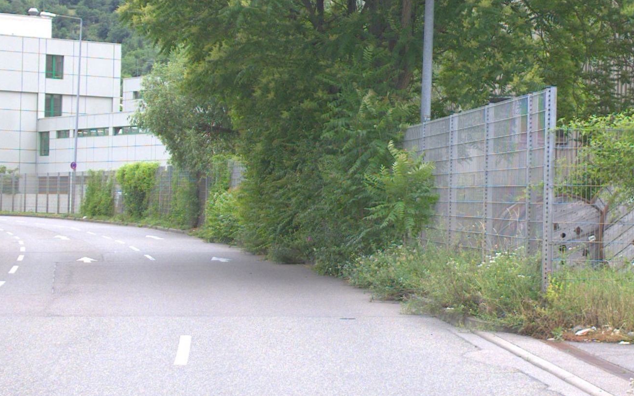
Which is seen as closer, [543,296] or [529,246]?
[543,296]

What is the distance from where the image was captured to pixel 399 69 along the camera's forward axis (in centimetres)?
2907

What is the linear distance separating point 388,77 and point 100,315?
960cm

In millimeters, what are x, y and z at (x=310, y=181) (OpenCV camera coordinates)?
(-135, -336, 35550)

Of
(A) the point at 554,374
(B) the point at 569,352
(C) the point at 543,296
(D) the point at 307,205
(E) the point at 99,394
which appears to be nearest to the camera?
(E) the point at 99,394

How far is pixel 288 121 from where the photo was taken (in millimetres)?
37174

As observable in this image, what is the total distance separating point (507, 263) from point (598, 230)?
8.17ft

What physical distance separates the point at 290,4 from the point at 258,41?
4232 mm

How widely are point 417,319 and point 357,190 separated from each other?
24.9ft

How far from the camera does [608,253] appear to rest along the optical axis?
21.2 m

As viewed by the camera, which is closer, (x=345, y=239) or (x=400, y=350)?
(x=400, y=350)

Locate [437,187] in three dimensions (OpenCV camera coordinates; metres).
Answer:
(1.85, -0.16, 25.56)

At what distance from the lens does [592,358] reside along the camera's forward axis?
16052 mm

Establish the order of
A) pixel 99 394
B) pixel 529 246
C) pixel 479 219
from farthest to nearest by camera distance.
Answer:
pixel 479 219
pixel 529 246
pixel 99 394

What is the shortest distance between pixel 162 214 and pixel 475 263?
56.3m

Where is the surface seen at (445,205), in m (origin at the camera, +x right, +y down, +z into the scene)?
(1.94, 0.11, 25.13)

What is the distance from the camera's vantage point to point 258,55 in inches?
1193

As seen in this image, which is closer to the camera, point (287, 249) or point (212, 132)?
point (287, 249)

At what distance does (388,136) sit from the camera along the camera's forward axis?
28.1 meters

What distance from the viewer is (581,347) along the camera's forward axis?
56.4 feet

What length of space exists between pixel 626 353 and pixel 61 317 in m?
7.98

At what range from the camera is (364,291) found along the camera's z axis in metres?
27.0

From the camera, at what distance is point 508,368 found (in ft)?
49.7
